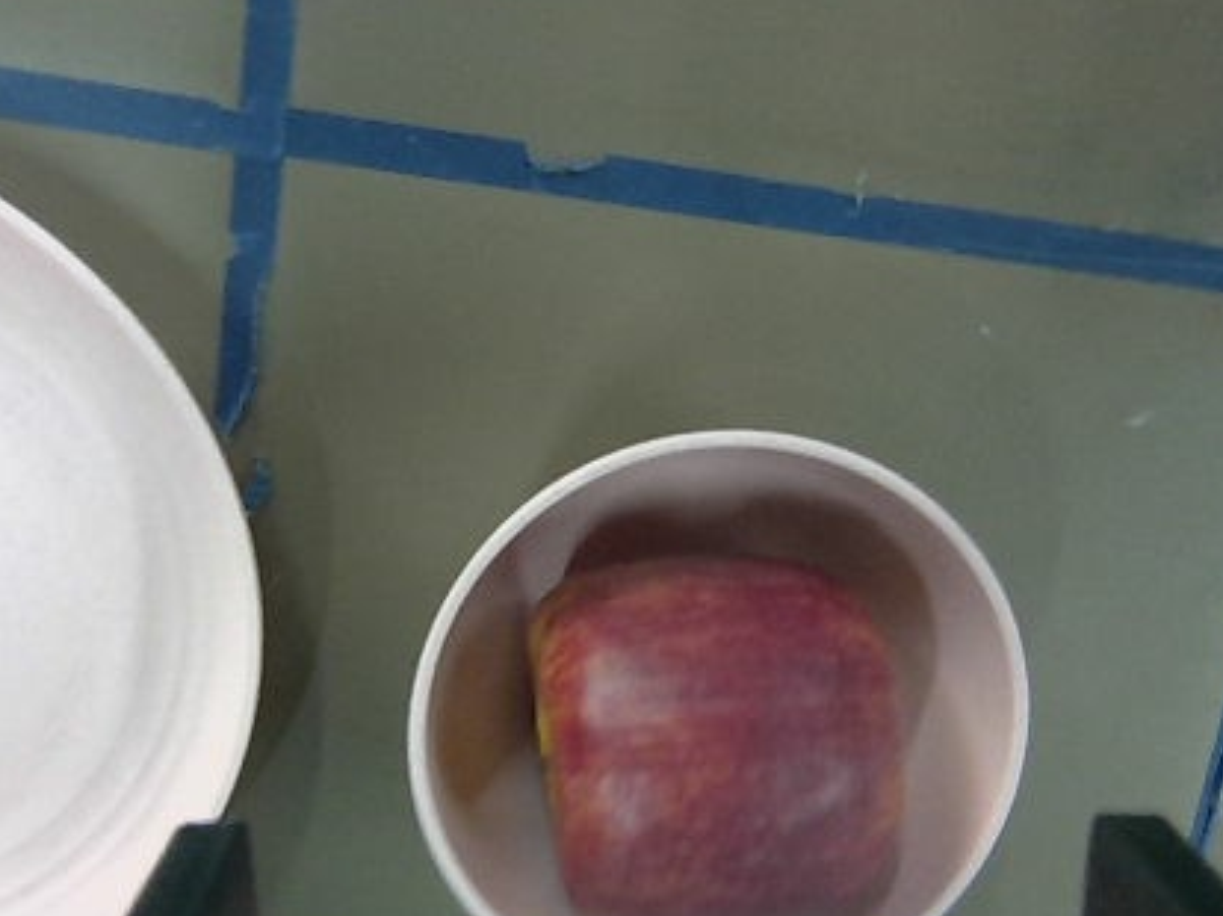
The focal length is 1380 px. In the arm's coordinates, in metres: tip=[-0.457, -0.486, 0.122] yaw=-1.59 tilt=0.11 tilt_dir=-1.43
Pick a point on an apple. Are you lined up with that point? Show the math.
Apple: pixel (713, 692)
Spot straight below the gripper: (585, 643)
Error right in the picture ≈ 0.022 m
Error up in the picture ≈ -0.008 m
Picture right, in the arm's axes = (cos(yaw), sin(yaw)) = (cos(-1.59), sin(-1.59)) = (-0.019, -1.000)
Picture up, in the arm's axes = (-sin(yaw), cos(yaw)) = (1.000, -0.019)
Move = error right × picture right + error up × picture up = 0.022 × (-0.019, -1.000) + (-0.008) × (1.000, -0.019) = (-0.008, -0.022) m
Goal = tip + move = (-0.457, -0.486) + (-0.008, -0.022) = (-0.465, -0.508) m
Distance to move = √((-0.008)² + (-0.022)²) = 0.023 m
Lined up (within 0.02 m)? 0.023 ≥ 0.02, so no
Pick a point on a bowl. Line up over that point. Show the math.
Bowl: pixel (701, 491)
Spot straight below the gripper: (585, 643)
Error right in the picture ≈ 0.028 m
Error up in the picture ≈ 0.021 m
Picture right, in the arm's axes = (cos(yaw), sin(yaw)) = (cos(-1.59), sin(-1.59)) = (-0.019, -1.000)
Picture up, in the arm's axes = (-sin(yaw), cos(yaw)) = (1.000, -0.019)
Move = error right × picture right + error up × picture up = 0.028 × (-0.019, -1.000) + 0.021 × (1.000, -0.019) = (0.020, -0.028) m
Goal = tip + move = (-0.457, -0.486) + (0.020, -0.028) = (-0.437, -0.514) m
Distance to move = √(0.020² + (-0.028)²) = 0.034 m
Lined up before moving (within 0.02 m)? 0.034 ≥ 0.02, so no
